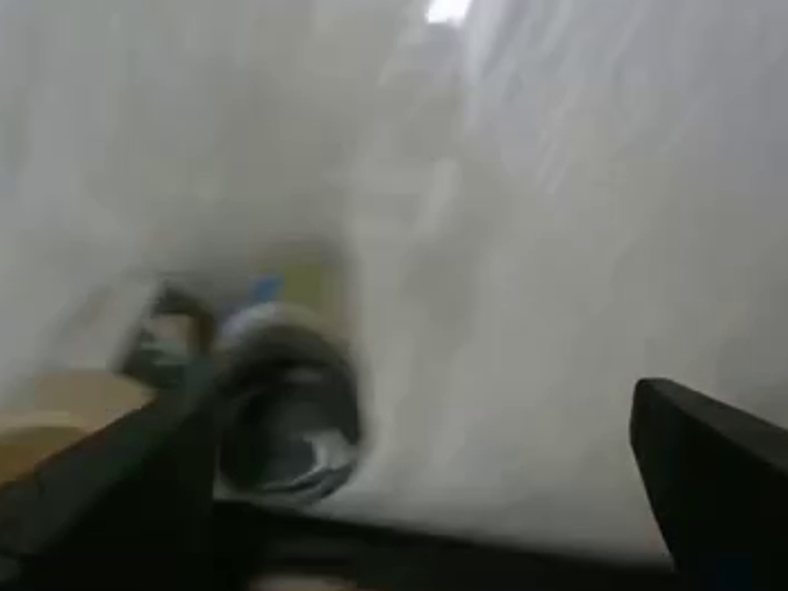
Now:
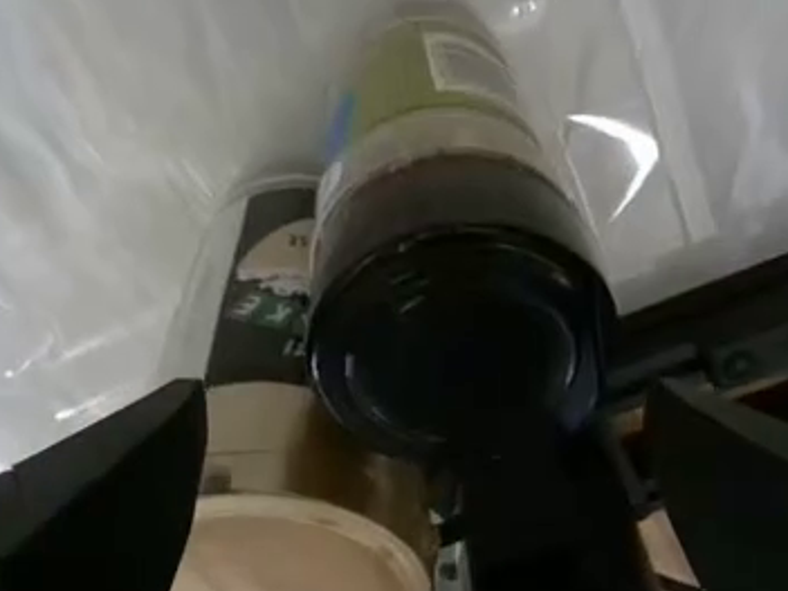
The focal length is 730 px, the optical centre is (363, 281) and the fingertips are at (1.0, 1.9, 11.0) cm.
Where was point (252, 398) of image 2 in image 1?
[118, 381]
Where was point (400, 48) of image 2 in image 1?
[311, 273]
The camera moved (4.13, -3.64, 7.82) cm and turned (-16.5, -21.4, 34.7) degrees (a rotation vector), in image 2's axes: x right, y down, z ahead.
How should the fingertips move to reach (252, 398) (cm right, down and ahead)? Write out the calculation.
Same point in image 1: (118, 381)
Lens distortion: small
With the camera's turn undone = (118, 381) rotated by (16.5, 21.4, -34.7) degrees = (420, 216)
Disparity in y = 216 - 398 = -182 px
Pixels from centre = 216 - 281 = -65 px
Depth = (focal length · move down - pixels from centre · move ahead) / disparity = (730 · (-3.64) - (-65) · 7.82) / (-182) = (-2657.2 - (-508.3)) / (-182) = -2148.9 / (-182) = 11.8 cm
Right of the camera = (x - centre x) · depth / focal length = (252 - 363) · 11.8 / 730 = -1.8 cm
Down from the camera = (y - centre y) · depth / focal length = (398 - 281) · 11.8 / 730 = 1.9 cm
Offset = (right, down, depth) - fingertips = (-1.8, 1.9, 11.8) - (1.0, 1.9, 11.0) = (-2.8, 0.0, 0.8) cm
If I closed now, would that point be between the fingertips? maybe
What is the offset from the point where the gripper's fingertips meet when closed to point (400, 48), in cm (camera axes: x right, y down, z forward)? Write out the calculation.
Same point in image 1: (311, 273)
Lens distortion: small
With the camera's turn undone = (311, 273) rotated by (16.5, 21.4, -34.7) degrees = (517, 11)
Disparity in x = 517 - 400 = 117 px
Pixels from centre = 517 - 363 = 154 px
Depth = (focal length · move right - pixels from centre · move ahead) / disparity = (730 · 4.13 - 154 · 7.82) / 117 = (3014.9 - 1204.28) / 117 = 1810.62 / 117 = 15.5 cm
Right of the camera = (x - centre x) · depth / focal length = (400 - 363) · 15.5 / 730 = 0.8 cm
Down from the camera = (y - centre y) · depth / focal length = (48 - 281) · 15.5 / 730 = -4.9 cm
Offset = (right, down, depth) - fingertips = (0.8, -4.9, 15.5) - (1.0, 1.9, 11.0) = (-0.2, -6.8, 4.5) cm
If I closed now, would that point be between the fingertips? no
